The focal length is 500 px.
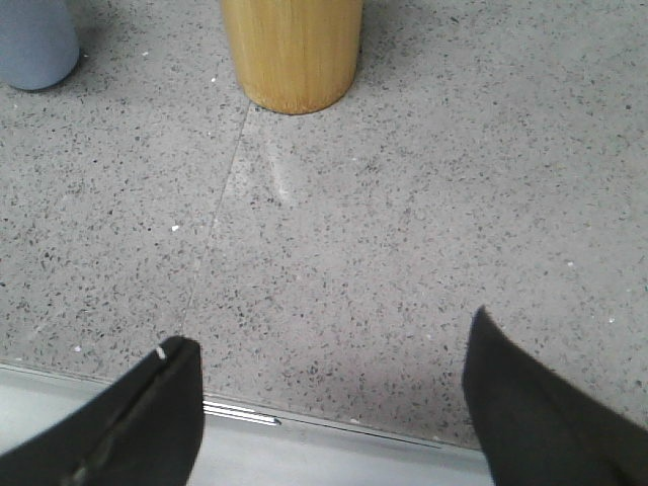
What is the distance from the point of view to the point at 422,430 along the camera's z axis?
24.0 centimetres

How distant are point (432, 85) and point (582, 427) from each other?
28.5cm

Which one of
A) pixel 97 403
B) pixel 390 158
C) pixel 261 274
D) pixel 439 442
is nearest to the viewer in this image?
pixel 97 403

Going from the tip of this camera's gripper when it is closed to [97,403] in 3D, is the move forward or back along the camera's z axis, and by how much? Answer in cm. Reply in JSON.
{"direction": "back", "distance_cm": 3.2}

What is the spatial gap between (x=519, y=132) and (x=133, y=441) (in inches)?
11.55

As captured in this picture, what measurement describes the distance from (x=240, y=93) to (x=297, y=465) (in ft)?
0.731

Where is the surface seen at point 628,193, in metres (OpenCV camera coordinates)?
(0.179, -0.022, 0.293)

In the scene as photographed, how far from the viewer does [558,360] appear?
25.3 cm

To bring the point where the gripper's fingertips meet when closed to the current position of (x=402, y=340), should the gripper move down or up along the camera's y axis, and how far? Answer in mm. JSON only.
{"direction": "down", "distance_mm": 25}

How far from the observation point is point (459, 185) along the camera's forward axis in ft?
0.971

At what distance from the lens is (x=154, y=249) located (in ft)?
0.919

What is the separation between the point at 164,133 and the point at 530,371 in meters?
0.274

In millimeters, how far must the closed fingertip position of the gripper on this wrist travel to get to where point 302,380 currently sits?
140

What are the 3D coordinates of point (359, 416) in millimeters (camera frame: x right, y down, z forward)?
(19, 90, 242)

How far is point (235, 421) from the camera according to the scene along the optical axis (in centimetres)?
24.2

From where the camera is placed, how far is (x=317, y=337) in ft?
0.849

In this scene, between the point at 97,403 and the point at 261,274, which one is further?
the point at 261,274

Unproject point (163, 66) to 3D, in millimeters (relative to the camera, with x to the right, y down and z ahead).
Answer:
(-105, -110, 335)

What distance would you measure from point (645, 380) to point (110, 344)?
0.883 ft

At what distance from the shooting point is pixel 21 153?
12.10 inches

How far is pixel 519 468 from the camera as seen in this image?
88 millimetres

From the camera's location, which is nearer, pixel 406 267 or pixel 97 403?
pixel 97 403

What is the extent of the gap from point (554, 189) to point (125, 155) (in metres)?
0.258

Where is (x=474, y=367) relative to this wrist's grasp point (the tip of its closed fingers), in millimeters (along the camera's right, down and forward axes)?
(30, -3, -9)

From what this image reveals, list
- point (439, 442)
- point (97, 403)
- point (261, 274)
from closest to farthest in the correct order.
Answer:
point (97, 403), point (439, 442), point (261, 274)

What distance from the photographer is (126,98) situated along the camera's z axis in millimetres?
324

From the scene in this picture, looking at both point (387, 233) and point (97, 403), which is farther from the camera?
point (387, 233)
